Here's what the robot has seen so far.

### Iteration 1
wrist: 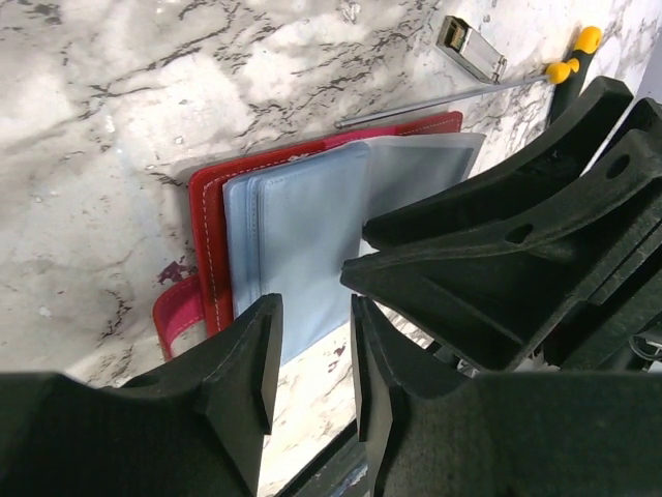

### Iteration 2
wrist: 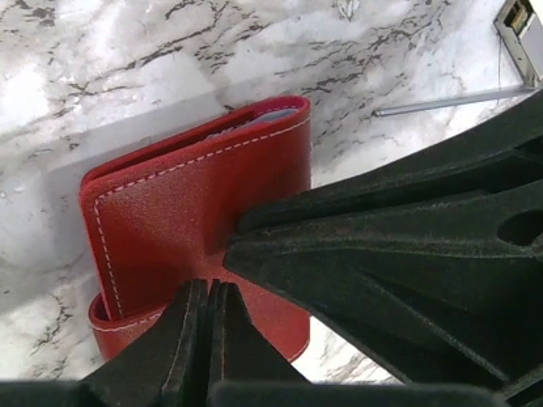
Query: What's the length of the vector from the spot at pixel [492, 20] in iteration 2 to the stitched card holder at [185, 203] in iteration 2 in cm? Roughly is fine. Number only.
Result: 17
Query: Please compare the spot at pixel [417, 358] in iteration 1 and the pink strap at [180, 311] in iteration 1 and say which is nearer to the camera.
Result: spot at pixel [417, 358] in iteration 1
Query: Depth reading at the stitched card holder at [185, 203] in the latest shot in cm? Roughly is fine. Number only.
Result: 14
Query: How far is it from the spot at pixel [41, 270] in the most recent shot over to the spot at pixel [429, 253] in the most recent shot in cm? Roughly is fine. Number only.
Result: 10
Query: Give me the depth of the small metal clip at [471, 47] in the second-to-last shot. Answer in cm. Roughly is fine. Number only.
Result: 20
